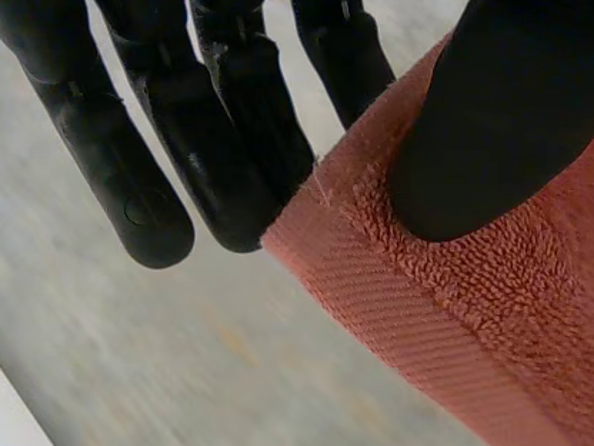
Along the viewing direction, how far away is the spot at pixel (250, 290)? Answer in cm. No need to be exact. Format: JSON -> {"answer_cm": 60}
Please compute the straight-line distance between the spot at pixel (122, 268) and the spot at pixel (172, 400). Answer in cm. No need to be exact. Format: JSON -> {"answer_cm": 17}
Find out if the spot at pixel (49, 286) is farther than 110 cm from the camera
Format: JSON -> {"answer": false}
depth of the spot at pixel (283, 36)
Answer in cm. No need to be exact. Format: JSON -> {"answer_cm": 70}
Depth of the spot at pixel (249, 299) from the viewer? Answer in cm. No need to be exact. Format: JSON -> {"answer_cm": 60}
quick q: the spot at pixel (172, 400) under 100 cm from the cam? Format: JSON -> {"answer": true}
